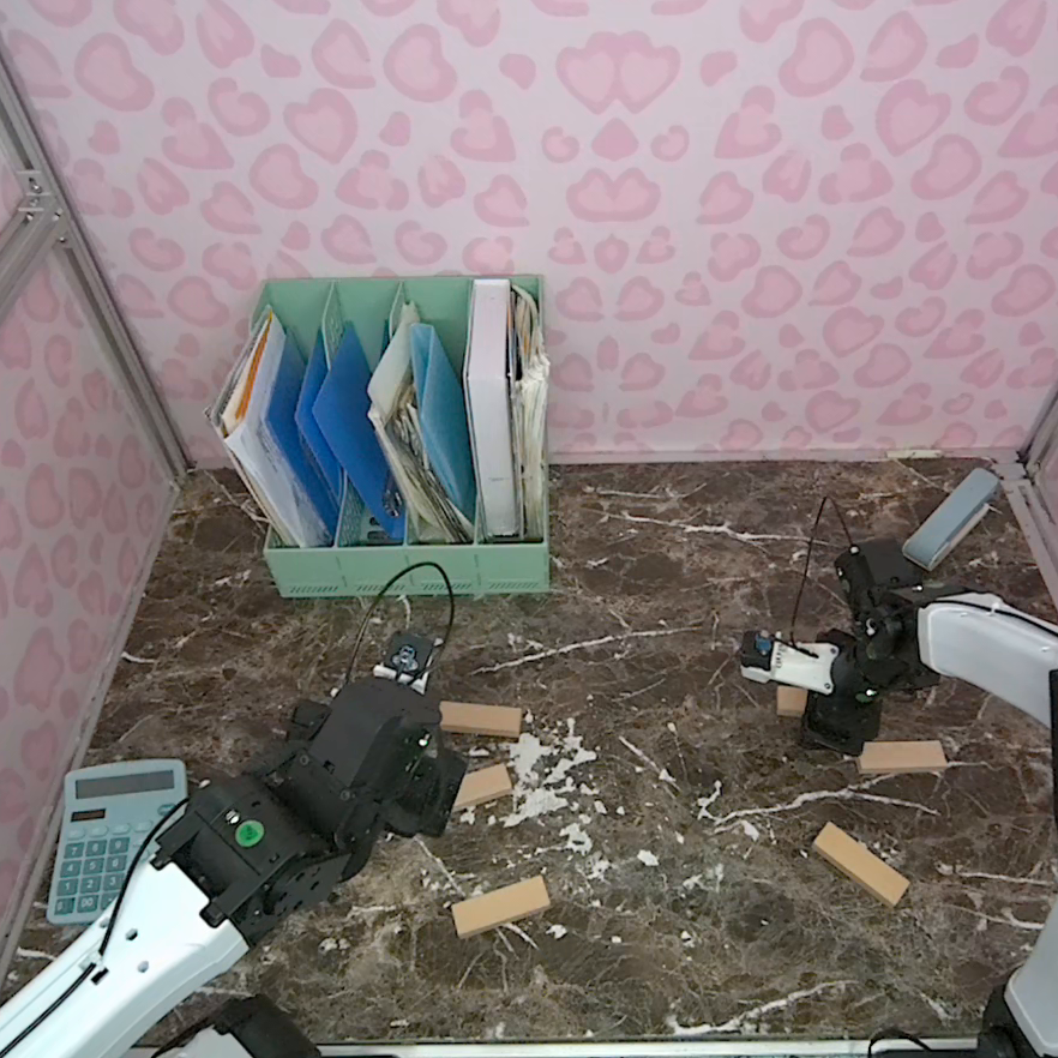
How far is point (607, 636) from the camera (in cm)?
105.3
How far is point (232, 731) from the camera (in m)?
0.984
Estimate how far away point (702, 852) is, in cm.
89.3
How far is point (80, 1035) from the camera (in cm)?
43.7
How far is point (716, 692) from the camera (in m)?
1.005
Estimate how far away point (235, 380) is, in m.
0.952
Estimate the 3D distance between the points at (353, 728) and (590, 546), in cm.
63.3
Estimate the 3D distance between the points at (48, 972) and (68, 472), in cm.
71.3
